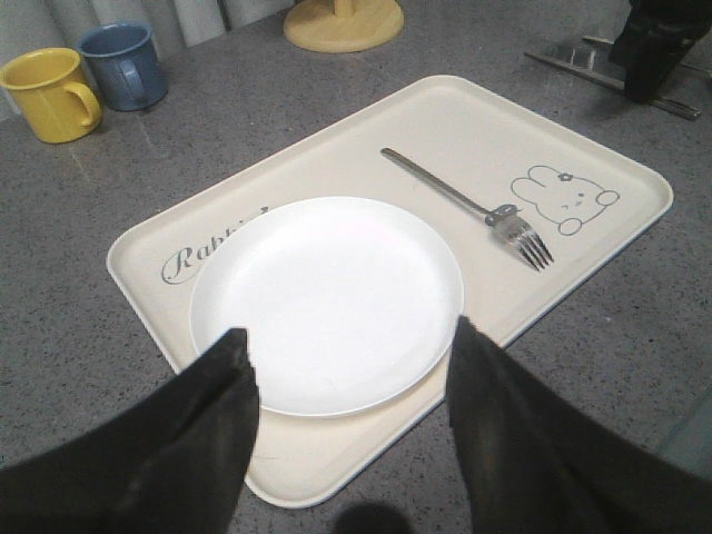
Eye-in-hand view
Prompt: Of the point at (33, 297) and the point at (413, 494), which is a longer way from the camera? Return JSON.
Response: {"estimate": "point at (33, 297)"}

Prompt: depth from camera for the point at (99, 241)
In centimeters, please. Return JSON.
Response: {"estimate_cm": 44.6}

Prompt: For this image, is the camera closer to the point at (317, 259) or not, when compared with the point at (304, 37)? Return JSON.
Response: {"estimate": true}

Prompt: Guess how far the point at (135, 333) is from the lens. In centimeters, please. Return JSON.
Response: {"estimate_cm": 37.8}

